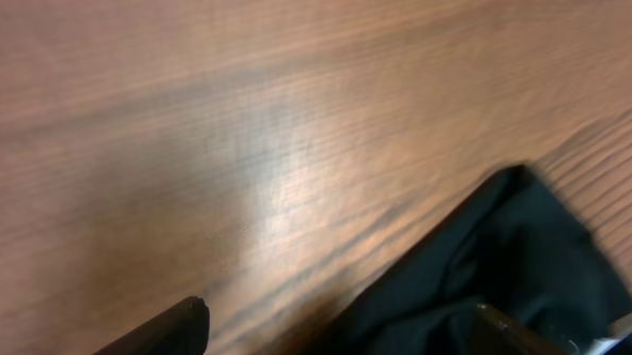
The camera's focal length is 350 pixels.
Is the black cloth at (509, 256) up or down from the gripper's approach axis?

down

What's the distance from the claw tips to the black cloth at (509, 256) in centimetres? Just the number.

14.5

